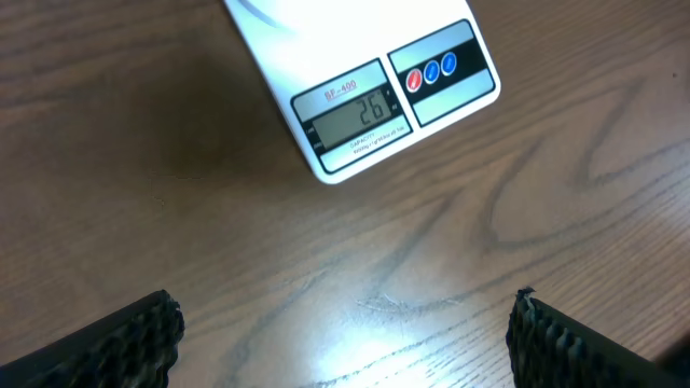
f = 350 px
The camera sees the spot at pixel x=518, y=142 at a depth of 270 mm.
The camera sees the spot at pixel x=254, y=323 at a depth of 230 mm.
The camera sees the spot at pixel x=452, y=199 at a depth of 258 mm.
